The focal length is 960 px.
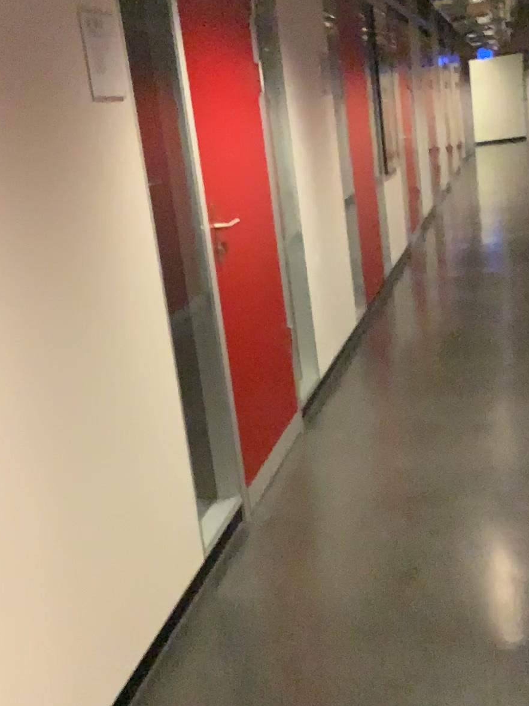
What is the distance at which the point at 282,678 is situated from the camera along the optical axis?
2465 mm

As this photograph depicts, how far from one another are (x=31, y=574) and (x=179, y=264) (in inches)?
54.9

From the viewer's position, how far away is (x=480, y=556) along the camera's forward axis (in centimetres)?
296

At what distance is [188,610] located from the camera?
112 inches

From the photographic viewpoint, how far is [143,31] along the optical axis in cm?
302

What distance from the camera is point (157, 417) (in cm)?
270

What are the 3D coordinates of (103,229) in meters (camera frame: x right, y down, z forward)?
(-0.41, -0.32, 2.45)

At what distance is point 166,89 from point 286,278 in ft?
4.67

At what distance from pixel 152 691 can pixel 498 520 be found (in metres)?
1.32

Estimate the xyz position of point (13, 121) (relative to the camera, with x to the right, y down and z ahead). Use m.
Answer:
(-0.53, -0.49, 2.03)

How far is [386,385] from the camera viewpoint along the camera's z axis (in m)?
4.81

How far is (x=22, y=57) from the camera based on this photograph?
209 cm

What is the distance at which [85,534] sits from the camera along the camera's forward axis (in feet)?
7.32

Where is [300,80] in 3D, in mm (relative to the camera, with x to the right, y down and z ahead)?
(179, -1344, 4740)

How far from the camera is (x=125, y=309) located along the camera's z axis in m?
2.53

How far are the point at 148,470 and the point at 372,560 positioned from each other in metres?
0.85
